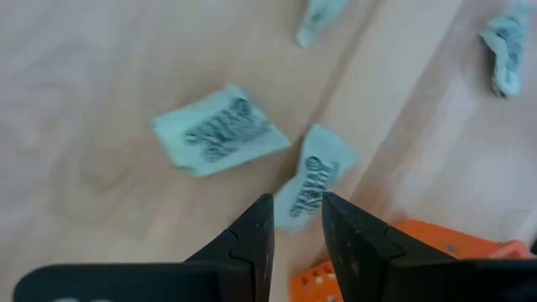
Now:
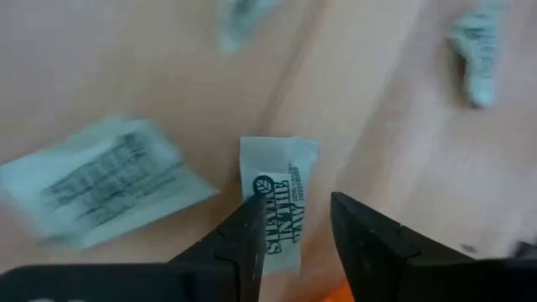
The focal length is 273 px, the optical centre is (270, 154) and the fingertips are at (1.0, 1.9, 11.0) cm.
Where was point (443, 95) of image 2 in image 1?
[473, 84]
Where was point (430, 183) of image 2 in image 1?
[449, 170]
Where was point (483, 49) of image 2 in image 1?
[510, 46]
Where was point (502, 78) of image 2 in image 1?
[525, 73]
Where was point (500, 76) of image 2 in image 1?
[523, 71]
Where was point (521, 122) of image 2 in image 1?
out of view
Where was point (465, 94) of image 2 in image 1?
[493, 83]
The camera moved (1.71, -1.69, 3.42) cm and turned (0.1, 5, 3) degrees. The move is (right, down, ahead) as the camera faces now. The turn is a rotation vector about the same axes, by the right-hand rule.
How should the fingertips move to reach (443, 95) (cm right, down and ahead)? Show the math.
In image 1: (473, 84)
Lens distortion: small
Corrected for the turn = (473, 84) rotated by (-0.1, -5, -3) degrees = (435, 79)
Parallax in y = 79 − 95 = -16 px
Pixels from centre = 79 − 154 = -75 px
Depth = (focal length × move down − pixels from centre × move ahead) / parallax = (273 × (-1.69) − (-75) × 3.42) / (-16) = (-461.37 − (-256.5)) / (-16) = -204.87 / (-16) = 12.8 cm
Right of the camera = (x − centre x) × depth / focal length = (443 − 270) × 12.8 / 273 = 8.1 cm
Down from the camera = (y − centre y) × depth / focal length = (95 − 154) × 12.8 / 273 = -2.8 cm
From the fingertips = (right, down, depth) − fingertips = (8.1, -2.8, 12.8) − (1.0, 1.9, 11.0) = (7.1, -4.7, 1.8) cm
Is that point where the fingertips would close? no
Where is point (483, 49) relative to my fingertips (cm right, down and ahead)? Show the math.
In image 1: (510, 46)
Lens distortion: small
Corrected for the turn = (510, 46) rotated by (-0.1, -5, -3) degrees = (465, 43)
Parallax in x = 465 − 483 = -18 px
Pixels from centre = 465 − 270 = 195 px
Depth = (focal length × move right − pixels from centre × move ahead) / parallax = (273 × 1.71 − 195 × 3.42) / (-18) = (466.83 − 666.9) / (-18) = -200.07 / (-18) = 11.1 cm
Right of the camera = (x − centre x) × depth / focal length = (483 − 270) × 11.1 / 273 = 8.7 cm
Down from the camera = (y − centre y) × depth / focal length = (49 − 154) × 11.1 / 273 = -4.3 cm
From the fingertips = (right, down, depth) − fingertips = (8.7, -4.3, 11.1) − (1.0, 1.9, 11.0) = (7.7, -6.2, 0.1) cm
Is that point where the fingertips would close? no
